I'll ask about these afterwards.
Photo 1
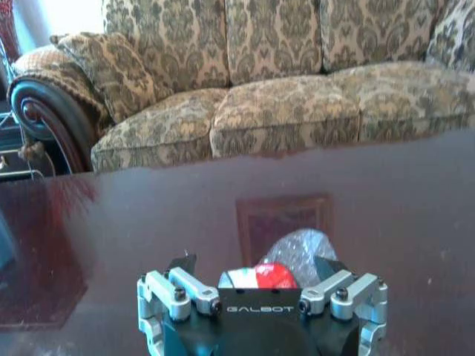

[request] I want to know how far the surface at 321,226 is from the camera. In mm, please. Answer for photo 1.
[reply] approximately 353 millimetres
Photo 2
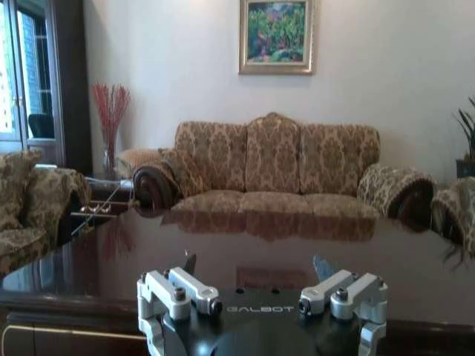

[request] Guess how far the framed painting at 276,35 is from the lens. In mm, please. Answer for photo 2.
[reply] approximately 2633 millimetres
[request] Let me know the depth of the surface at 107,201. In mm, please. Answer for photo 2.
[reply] approximately 2071 millimetres
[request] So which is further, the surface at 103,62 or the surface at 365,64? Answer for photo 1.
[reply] the surface at 365,64
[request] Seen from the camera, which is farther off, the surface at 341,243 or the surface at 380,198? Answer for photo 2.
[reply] the surface at 380,198
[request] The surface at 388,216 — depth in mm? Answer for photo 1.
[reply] approximately 348 millimetres
